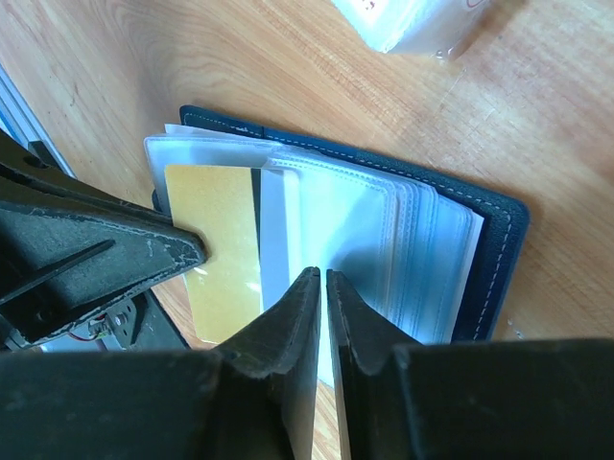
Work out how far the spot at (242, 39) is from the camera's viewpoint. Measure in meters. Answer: 0.162 meters
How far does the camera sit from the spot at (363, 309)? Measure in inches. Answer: 3.9 inches
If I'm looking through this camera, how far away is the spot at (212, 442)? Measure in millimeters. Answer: 38 millimeters
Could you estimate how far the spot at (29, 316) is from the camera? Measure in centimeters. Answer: 17.2 centimeters
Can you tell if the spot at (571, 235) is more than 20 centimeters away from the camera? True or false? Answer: False
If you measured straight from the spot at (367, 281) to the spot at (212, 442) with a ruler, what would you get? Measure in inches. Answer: 4.1 inches
